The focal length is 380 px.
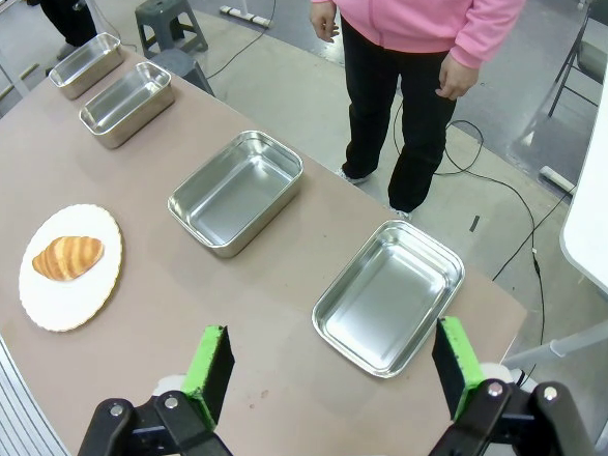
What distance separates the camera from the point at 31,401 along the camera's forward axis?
1.591ft

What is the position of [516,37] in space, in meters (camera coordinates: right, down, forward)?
(1.547, -1.399, 2.169)

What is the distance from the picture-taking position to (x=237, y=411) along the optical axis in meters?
0.426

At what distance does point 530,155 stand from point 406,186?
890 mm

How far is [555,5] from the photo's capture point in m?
2.474

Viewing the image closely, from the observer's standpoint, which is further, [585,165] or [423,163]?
[423,163]

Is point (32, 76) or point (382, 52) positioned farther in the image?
point (32, 76)

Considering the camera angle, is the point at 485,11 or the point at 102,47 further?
the point at 102,47

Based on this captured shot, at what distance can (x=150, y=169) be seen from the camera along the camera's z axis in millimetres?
611

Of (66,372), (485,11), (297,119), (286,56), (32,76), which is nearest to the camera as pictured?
(66,372)

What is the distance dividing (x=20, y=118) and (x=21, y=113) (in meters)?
0.023

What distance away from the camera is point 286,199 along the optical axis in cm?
53.9

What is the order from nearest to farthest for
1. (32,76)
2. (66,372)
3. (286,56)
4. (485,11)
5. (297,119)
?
(66,372)
(485,11)
(297,119)
(286,56)
(32,76)

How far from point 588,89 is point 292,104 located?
2074 millimetres

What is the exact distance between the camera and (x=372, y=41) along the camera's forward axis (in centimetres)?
83.5

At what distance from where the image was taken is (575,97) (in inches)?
73.97

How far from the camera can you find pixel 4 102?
7.224 feet

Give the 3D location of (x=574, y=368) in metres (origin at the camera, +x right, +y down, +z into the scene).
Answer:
(1.108, 0.579, 1.168)

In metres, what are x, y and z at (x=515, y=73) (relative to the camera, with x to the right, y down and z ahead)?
(1.353, -1.000, 1.984)

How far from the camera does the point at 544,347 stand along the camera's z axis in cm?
84.4

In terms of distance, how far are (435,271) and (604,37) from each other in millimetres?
3563

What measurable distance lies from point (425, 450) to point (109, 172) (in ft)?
2.201

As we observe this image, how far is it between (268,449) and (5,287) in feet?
1.776
